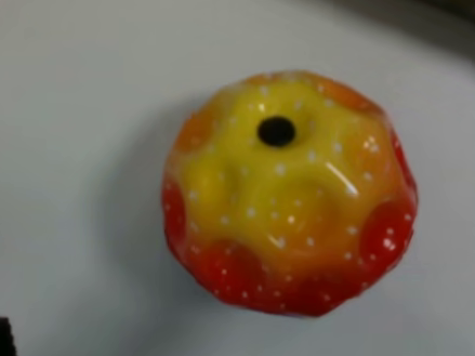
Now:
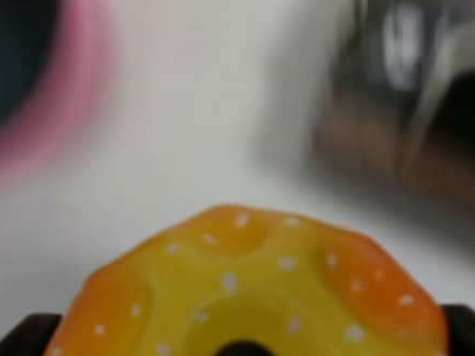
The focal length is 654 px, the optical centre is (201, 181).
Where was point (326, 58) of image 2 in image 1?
out of view
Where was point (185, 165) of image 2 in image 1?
out of view
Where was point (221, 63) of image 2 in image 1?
out of view
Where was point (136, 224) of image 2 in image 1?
[97, 8]
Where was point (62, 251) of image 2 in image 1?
[18, 38]
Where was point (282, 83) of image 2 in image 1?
out of view
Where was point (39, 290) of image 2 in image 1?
out of view
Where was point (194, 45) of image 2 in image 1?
out of view
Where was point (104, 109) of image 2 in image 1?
out of view
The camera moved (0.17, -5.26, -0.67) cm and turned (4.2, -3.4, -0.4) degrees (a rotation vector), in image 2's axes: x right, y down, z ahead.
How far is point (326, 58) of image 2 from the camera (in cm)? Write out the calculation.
Match in image 1: out of view, so can't triangulate
Depth by eye ≈ 21.4 cm
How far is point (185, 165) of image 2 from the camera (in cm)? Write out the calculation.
Match in image 1: out of view, so can't triangulate
Depth by eye ≈ 21.4 cm
